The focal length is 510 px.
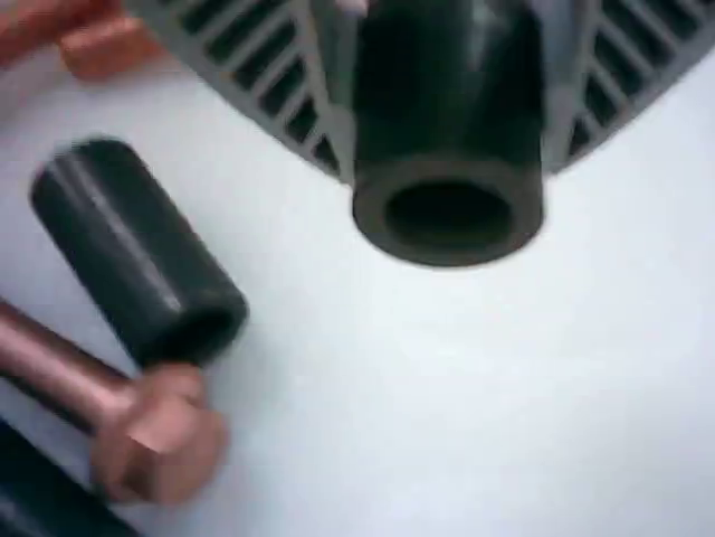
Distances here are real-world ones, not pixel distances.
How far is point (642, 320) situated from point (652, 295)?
1.1cm

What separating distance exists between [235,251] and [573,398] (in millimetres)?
145

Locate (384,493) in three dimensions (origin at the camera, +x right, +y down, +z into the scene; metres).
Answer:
(0.019, 0.109, 0.240)

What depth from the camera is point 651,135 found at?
0.481 ft

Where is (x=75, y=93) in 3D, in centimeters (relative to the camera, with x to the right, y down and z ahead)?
(-7.8, -4.8, 14.7)

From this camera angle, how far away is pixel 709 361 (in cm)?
19.2

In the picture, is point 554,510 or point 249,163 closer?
point 249,163

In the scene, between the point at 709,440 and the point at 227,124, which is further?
the point at 709,440

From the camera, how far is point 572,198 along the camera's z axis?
159 millimetres

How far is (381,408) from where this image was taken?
0.21 meters

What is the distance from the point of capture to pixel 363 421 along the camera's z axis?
0.705ft

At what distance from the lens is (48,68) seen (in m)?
0.14

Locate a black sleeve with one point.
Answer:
[447, 124]

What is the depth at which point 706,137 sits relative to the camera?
147mm

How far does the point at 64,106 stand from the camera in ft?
0.49

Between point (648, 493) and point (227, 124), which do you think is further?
point (648, 493)

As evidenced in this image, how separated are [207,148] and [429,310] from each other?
94 mm
